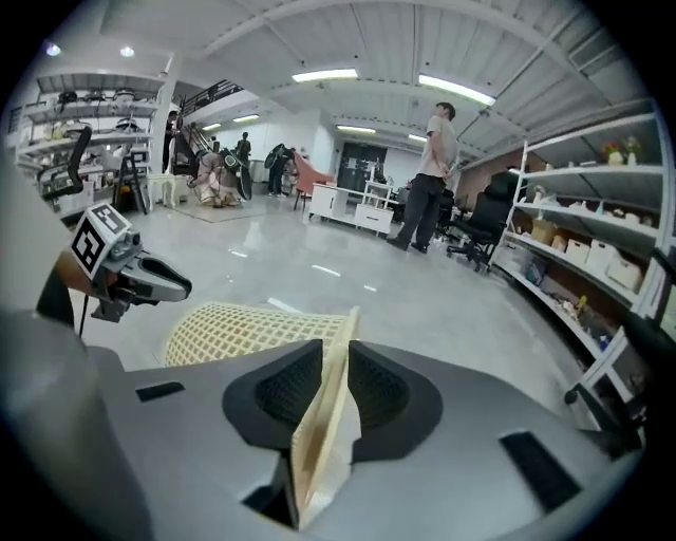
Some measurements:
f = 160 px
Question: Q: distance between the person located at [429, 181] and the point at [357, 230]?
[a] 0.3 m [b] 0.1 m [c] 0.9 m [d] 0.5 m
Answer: c

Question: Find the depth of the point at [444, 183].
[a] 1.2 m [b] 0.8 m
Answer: a

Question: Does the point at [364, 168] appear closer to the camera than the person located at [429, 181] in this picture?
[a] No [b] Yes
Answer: a

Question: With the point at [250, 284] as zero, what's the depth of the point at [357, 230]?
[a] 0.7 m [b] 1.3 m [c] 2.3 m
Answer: b

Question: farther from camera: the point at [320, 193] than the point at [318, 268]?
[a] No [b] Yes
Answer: b

